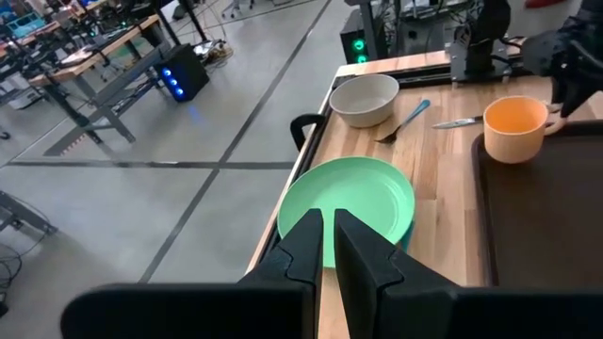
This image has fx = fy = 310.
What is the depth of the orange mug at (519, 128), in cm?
51.5
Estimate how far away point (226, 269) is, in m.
1.67
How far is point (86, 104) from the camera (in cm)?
350.4
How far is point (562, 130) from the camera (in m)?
0.56
